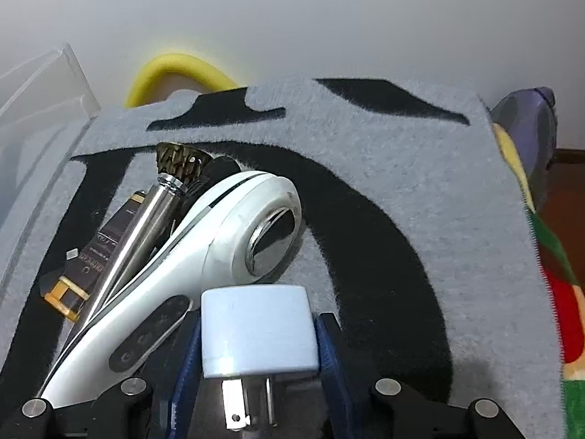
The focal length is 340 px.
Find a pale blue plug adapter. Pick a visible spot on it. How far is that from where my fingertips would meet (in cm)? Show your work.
Where the fingertips would meet: pixel (259, 332), depth ≈ 12.9 cm
Pale blue plug adapter: pixel (258, 331), depth ≈ 10.3 cm
Forward = object depth − fingertip depth = 10.3 − 12.9 = -2.6 cm
Right of the fingertips ≈ 0.0 cm
Down from the fingertips ≈ -0.8 cm
Straight-line distance = √(forward² + right² + down²) = √((-2.6)² + 0.0² + (-0.8)²) = 2.7 cm
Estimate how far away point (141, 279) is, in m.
0.121
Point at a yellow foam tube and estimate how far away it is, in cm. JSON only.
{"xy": [175, 63], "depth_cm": 91.5}
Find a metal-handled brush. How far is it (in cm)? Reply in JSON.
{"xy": [154, 205], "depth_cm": 14.8}
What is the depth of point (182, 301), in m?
0.124
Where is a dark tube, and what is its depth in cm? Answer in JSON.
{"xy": [100, 260], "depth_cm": 15.2}
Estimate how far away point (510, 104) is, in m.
0.803
